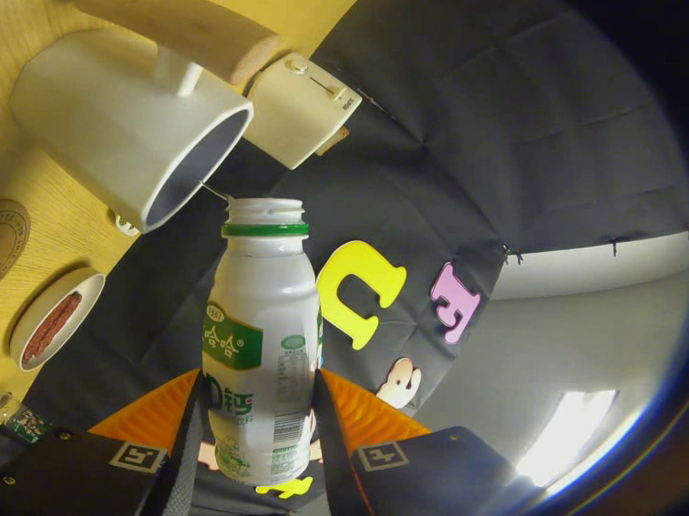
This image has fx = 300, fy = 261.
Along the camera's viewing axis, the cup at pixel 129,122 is 70mm out.
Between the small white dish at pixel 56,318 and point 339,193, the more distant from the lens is point 339,193.
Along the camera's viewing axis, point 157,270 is 650mm out.
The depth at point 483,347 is 2036mm.
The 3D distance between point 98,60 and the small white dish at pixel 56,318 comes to 365mm.
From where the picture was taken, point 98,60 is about 58mm away.
